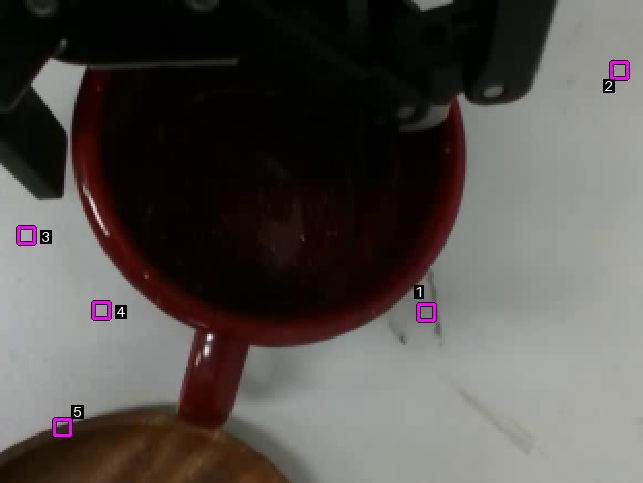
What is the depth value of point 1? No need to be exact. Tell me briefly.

24 cm.

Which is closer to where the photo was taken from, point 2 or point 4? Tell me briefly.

Point 4, it seems.

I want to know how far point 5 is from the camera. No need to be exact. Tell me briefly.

About 21 cm from the camera.

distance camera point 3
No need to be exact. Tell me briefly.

Maybe 22 cm.

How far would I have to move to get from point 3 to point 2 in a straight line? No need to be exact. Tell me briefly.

About 22 cm, straight-line.

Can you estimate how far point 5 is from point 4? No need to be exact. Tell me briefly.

roughly 4 cm

